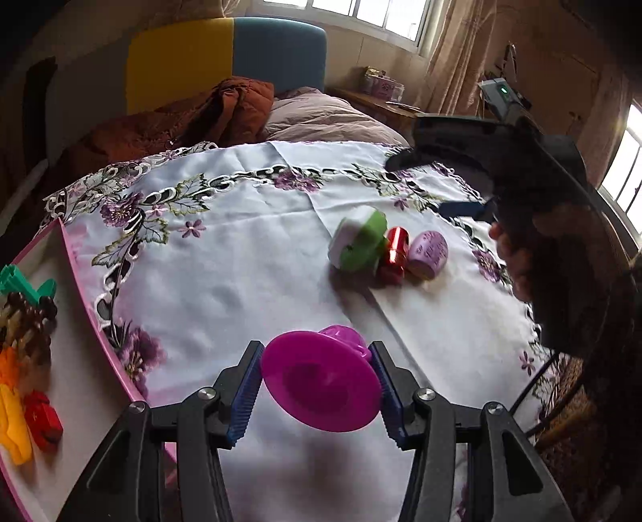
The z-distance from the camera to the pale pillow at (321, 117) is 20 in.
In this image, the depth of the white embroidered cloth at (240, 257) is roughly 8 in.
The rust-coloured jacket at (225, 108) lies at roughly 18 in from the camera.
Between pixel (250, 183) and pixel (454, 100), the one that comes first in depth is pixel (250, 183).
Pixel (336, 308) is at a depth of 7 in.
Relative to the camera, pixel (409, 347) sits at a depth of 7 in.
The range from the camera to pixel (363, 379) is 3 in.
